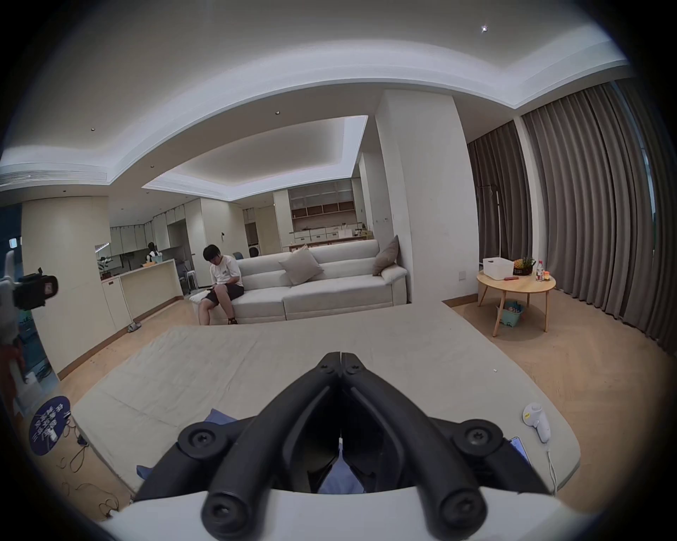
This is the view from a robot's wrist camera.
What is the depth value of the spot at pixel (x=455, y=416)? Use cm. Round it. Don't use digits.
thirty-nine centimetres
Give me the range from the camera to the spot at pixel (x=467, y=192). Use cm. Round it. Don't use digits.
one hundred sixty-eight centimetres
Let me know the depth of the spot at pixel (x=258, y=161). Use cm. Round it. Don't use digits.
three hundred seventy-seven centimetres
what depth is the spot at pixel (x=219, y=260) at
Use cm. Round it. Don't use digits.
two hundred thirty-nine centimetres
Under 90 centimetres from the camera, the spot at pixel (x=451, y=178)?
no
